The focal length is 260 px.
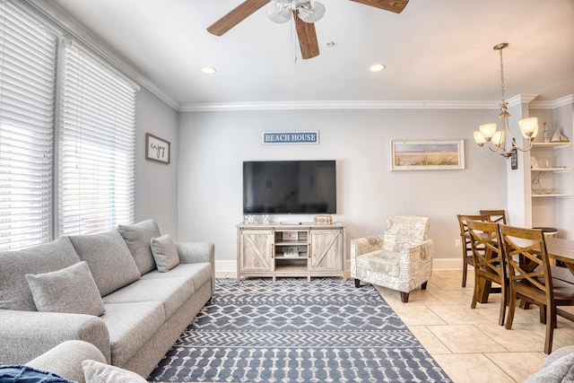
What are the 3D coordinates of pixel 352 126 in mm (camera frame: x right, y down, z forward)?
(1043, -1050, 4160)

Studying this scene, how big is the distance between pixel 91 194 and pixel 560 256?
3918mm

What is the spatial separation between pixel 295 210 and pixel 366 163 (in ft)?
4.46

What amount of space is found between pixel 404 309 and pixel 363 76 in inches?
109

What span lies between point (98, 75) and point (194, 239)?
8.35 feet

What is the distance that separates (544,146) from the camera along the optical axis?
407 cm

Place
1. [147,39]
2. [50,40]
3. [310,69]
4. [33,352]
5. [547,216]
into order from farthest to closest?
[547,216]
[310,69]
[147,39]
[50,40]
[33,352]

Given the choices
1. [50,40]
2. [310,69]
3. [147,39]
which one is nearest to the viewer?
[50,40]

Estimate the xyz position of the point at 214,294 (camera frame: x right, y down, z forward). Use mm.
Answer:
(-890, 1271, 3197)

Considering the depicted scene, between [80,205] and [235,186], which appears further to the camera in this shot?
[235,186]

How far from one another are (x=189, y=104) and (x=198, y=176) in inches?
45.8

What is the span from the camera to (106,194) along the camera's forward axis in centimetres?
264

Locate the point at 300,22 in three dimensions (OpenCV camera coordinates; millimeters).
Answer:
(87, -1129, 1737)

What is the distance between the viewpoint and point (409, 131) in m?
4.15

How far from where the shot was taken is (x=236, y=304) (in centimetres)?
291

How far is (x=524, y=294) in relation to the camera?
2.17 meters

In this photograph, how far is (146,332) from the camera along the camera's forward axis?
1625 mm

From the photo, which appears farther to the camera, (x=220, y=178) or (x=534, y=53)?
(x=220, y=178)

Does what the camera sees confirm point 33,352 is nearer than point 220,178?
Yes

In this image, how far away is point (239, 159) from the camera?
420 centimetres

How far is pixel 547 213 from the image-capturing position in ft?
13.4

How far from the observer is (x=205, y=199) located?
4.21m

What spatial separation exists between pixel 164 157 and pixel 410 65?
3414mm
